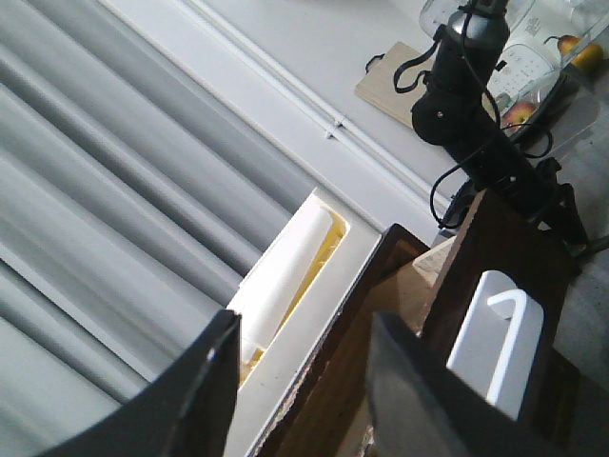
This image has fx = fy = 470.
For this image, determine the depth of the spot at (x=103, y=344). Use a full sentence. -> The spot at (x=103, y=344) is at a depth of 79.4 cm.
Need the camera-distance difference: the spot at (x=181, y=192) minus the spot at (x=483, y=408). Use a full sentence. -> The additional distance from the camera to the spot at (x=181, y=192), beyond the spot at (x=483, y=408), is 92.8 cm.
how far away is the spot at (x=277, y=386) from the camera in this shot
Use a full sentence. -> Seen from the camera, the spot at (x=277, y=386) lies at a depth of 31.6 cm.
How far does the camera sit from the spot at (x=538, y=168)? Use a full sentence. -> The camera is separated from the spot at (x=538, y=168) by 53.3 cm.
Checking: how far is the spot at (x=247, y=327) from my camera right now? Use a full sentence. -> The z-distance from the camera to the spot at (x=247, y=327) is 33.3 cm.
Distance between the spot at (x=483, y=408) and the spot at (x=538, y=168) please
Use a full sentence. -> distance from the spot at (x=483, y=408) to the spot at (x=538, y=168) is roughly 52.6 cm
